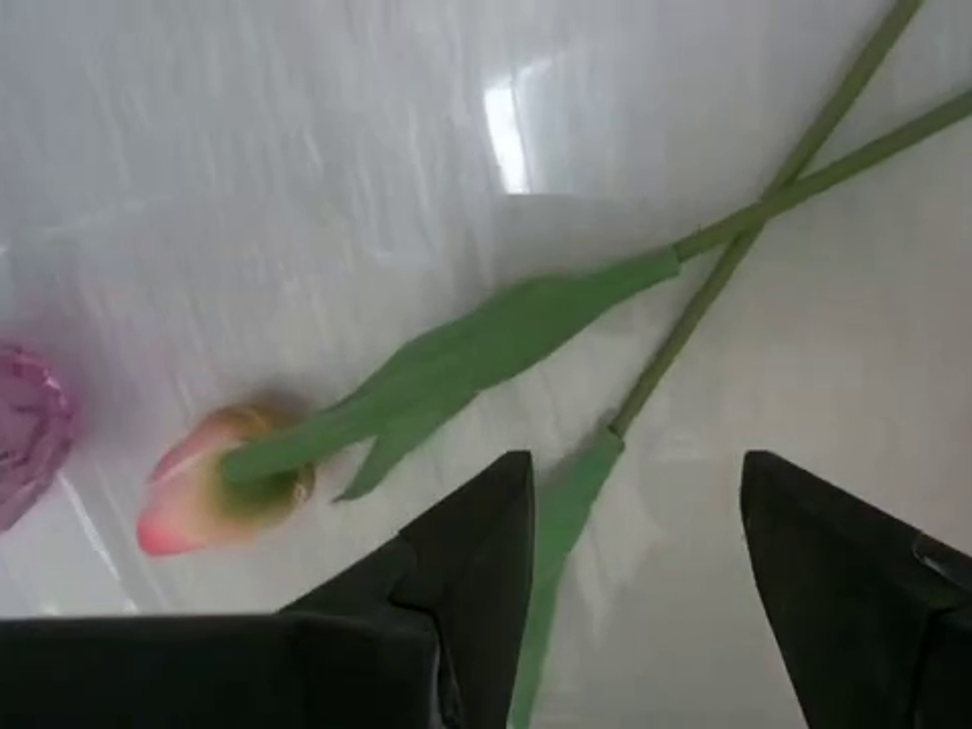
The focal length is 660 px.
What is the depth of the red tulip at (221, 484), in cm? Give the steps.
Physical size ~ 3.0 cm
Edges: (208, 417), (233, 542)
Apparent size = sqrt((233 - 208)**2 + (542 - 417)**2) = 127 px
Depth = focal length * physical size / apparent size = 660 * 3.0 / 127 = 15.6 cm
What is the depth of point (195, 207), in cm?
16.6
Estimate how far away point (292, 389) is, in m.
0.18
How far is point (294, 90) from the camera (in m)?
0.15
